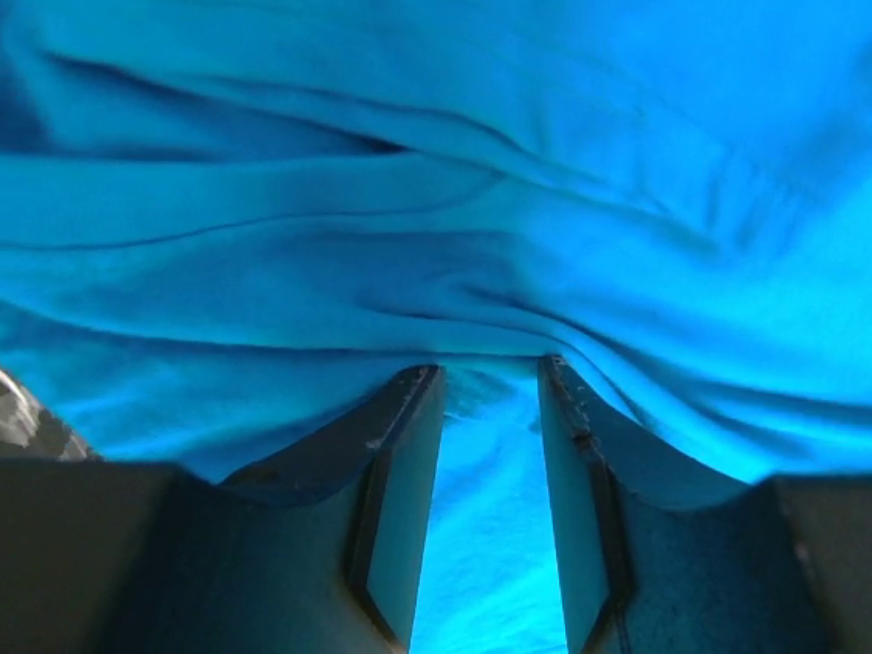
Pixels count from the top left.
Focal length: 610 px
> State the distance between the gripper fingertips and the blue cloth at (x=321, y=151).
6.5 cm
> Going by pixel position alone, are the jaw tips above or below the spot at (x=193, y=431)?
above
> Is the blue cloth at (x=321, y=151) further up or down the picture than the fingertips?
up
